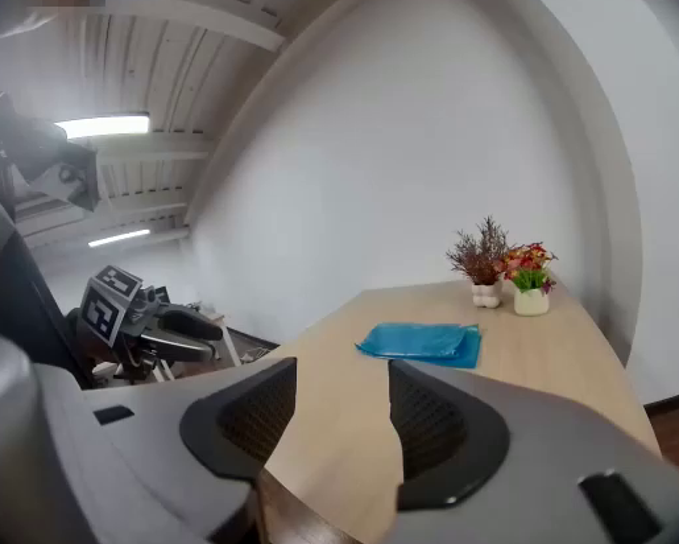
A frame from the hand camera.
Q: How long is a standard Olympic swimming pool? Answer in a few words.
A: 50 metres
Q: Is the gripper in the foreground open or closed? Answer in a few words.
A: It is open.
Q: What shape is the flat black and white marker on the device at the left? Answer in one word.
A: Square
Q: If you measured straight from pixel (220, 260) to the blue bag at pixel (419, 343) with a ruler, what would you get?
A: 2.97 metres
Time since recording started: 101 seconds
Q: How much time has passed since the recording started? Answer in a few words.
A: 101 seconds
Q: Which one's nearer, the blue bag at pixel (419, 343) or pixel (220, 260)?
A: The blue bag at pixel (419, 343)
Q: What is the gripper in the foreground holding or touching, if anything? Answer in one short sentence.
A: The gripper isn't holding or touching anything.
